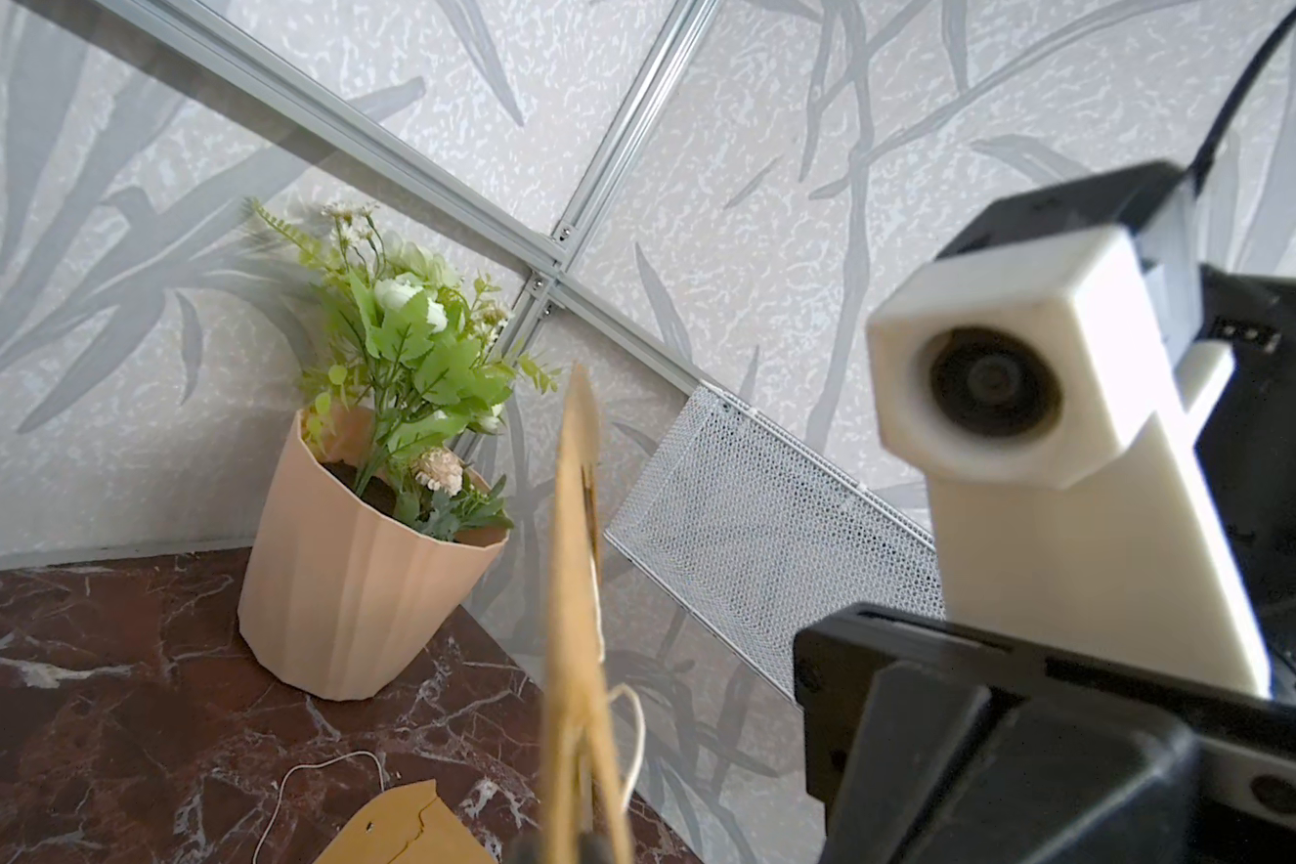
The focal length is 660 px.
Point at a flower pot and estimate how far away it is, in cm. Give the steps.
Pixel: (351, 585)
Edges: (258, 529), (436, 630)
Size in pixels = √((436 − 258)² + (630 − 529)²) = 205 px
Real size ≈ 16.2 cm
Depth = focal length × real size ÷ size in pixels = 660 × 16.2 ÷ 205 = 52.2 cm
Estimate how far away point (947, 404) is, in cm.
10.7
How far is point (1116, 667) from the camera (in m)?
0.12
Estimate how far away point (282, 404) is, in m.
0.66
